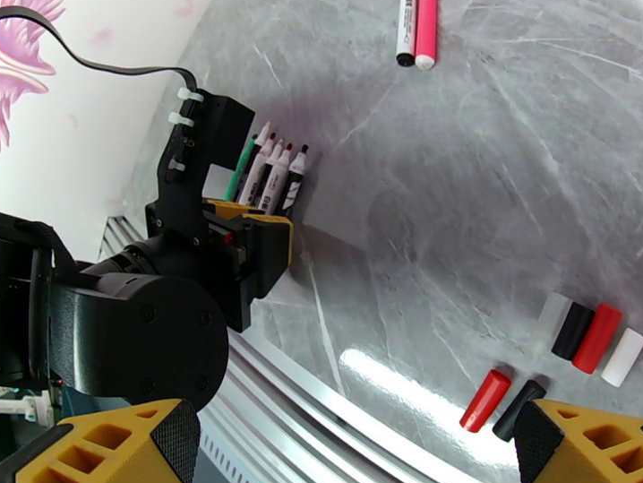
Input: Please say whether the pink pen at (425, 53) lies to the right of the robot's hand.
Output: yes
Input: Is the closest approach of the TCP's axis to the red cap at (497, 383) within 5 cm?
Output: no
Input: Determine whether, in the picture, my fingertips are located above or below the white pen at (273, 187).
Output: below
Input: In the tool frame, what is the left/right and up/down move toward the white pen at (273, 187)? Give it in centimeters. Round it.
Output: left 7, then down 3
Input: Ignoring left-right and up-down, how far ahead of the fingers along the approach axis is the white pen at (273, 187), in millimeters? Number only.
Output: 258
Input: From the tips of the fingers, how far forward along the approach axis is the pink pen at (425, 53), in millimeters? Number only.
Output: 244
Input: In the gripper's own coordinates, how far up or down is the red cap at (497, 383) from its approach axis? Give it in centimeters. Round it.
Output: down 8
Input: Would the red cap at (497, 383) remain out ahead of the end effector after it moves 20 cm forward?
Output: no
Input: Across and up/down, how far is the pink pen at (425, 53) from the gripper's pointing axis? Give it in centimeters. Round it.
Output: right 5, then up 9
